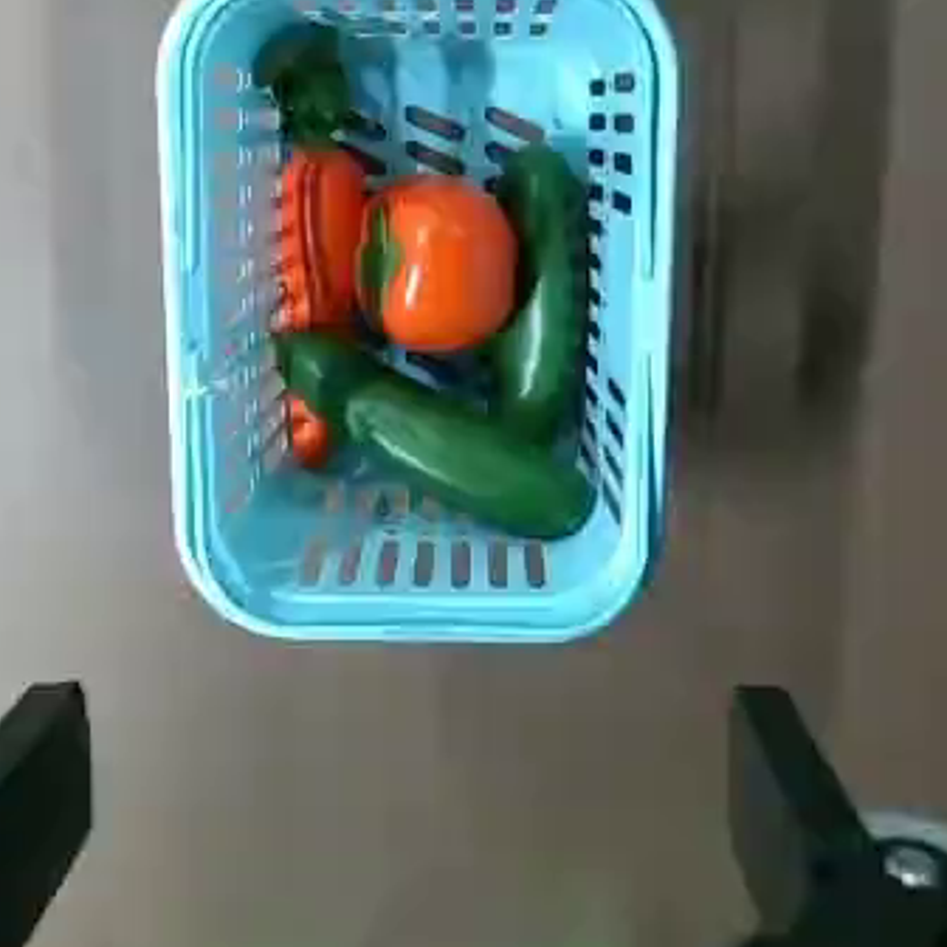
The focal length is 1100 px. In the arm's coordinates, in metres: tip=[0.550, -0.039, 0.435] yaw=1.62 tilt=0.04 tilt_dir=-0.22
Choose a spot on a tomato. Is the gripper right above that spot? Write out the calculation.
Tomato: pixel (432, 263)
Spot straight below the gripper: (469, 315)
Offset right in the picture: about -0.017 m
Offset up in the picture: about 0.025 m
Picture right, in the arm's axes = (cos(yaw), sin(yaw)) = (cos(1.62), sin(1.62)) = (-0.049, 0.999)
Picture up, in the arm's axes = (-sin(yaw), cos(yaw)) = (-0.999, -0.049)
Move = offset right * picture right + offset up * picture up = -0.017 * (-0.049, 0.999) + 0.025 * (-0.999, -0.049) = (-0.024, -0.018) m
New position = tip + move = (0.550, -0.039) + (-0.024, -0.018) = (0.526, -0.057) m
Distance to move = sqrt((-0.024)^2 + (-0.018)^2) = 0.030 m
Lined up (within 0.02 m)? 0.030 >= 0.02, so no
